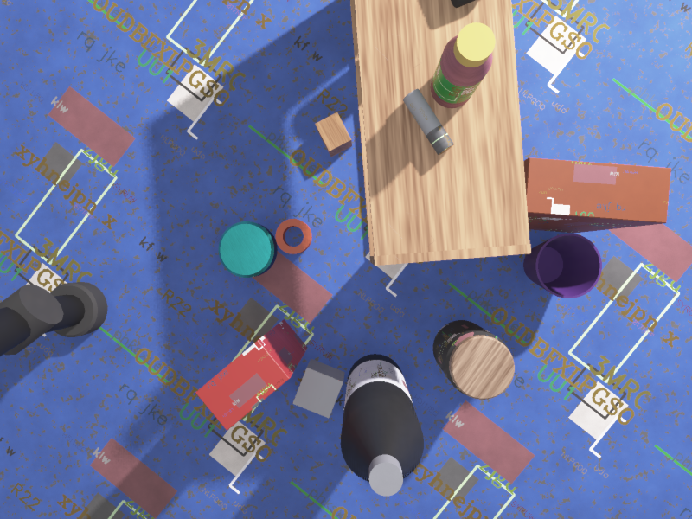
[INFO] the box at column 593, row 195 distance from viewpoint: 49 cm
[INFO] est. distance the box at column 593, row 195 to the block at column 319, row 388: 43 cm
[INFO] far object the bottle at column 463, row 66 vs the can at column 247, row 249: the can
[INFO] depth order the block at column 319, row 388 vs pixel column 466, row 11 - farther: the block at column 319, row 388
[INFO] pixel column 439, row 92 observed depth: 43 cm
[INFO] the bottle at column 463, row 66 / pixel column 297, row 335 distance: 47 cm
[INFO] pixel column 567, row 479-pixel column 378, row 146 closer to camera: pixel column 378, row 146
[INFO] 3D dist pixel column 466, row 11 to the can at column 247, row 249: 42 cm
